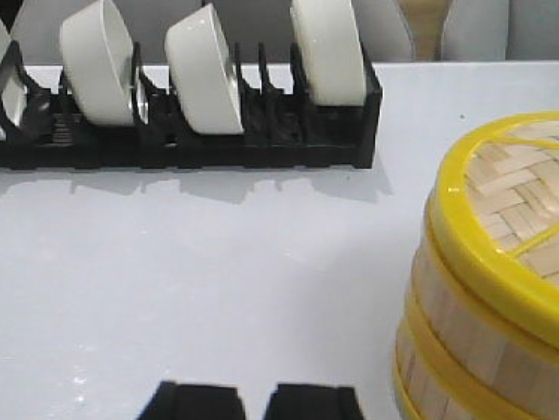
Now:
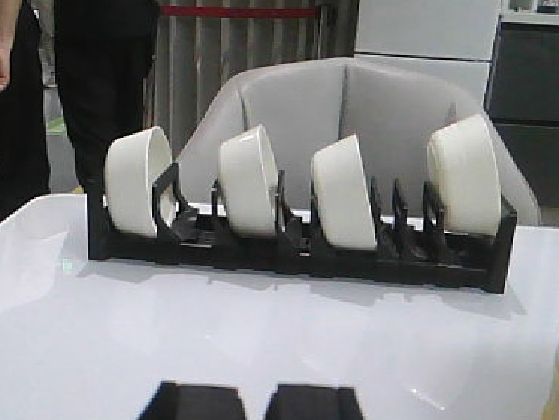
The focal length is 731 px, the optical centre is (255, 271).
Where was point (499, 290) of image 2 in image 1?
[368, 165]
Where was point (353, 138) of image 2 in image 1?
[208, 9]
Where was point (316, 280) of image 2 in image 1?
[184, 172]
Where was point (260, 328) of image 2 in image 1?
[129, 248]
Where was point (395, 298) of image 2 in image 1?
[265, 187]
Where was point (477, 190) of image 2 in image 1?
[342, 61]
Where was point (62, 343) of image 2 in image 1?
out of view
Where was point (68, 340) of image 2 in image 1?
out of view
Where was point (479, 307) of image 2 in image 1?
[347, 188]
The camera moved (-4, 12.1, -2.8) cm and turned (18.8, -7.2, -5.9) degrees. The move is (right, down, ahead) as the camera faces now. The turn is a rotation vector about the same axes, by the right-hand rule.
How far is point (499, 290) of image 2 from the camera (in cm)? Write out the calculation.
Match in image 1: (368, 165)
Lens distortion: small
With the camera's turn undone = (368, 165) rotated by (-18.8, 7.2, 5.9) degrees = (465, 425)
Parallax in y = 425 − 290 = 135 px
Pixels from centre = 425 − 271 = 154 px
Depth = (focal length × move down − pixels from centre × move ahead) / parallax = (731 × 12.1 − 154 × (-2.8)) / 135 = (8845.1 − (-431.2)) / 135 = 9276.3 / 135 = 68.7 cm
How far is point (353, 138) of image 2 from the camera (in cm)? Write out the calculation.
Match in image 1: (208, 9)
Lens distortion: small
With the camera's turn undone = (208, 9) rotated by (-18.8, 7.2, 5.9) degrees = (314, 260)
Parallax in y = 260 − 138 = 122 px
Pixels from centre = 260 − 271 = -11 px
Depth = (focal length × move down − pixels from centre × move ahead) / parallax = (731 × 12.1 − (-11) × (-2.8)) / 122 = (8845.1 − 30.8) / 122 = 8814.3 / 122 = 72.2 cm
